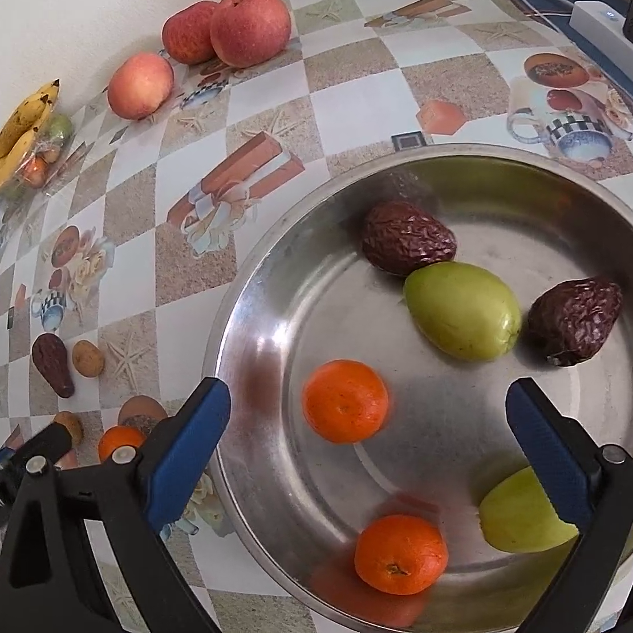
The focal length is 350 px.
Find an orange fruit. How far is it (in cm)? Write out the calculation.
Position in the image: (346, 400)
Opposite edges: (302, 401), (388, 401)
Size in pixels = 388 − 302 = 86 px
Physical size ≈ 3.6 cm
Distance from the camera = focal length × physical size ÷ size in pixels = 350 × 3.6 ÷ 86 = 14.7 cm
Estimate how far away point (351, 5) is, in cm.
28.0
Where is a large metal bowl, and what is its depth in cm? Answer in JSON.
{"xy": [305, 301], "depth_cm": 17.7}
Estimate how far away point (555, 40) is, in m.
0.205
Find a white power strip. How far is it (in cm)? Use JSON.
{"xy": [625, 55], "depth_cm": 18.9}
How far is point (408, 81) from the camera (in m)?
0.213
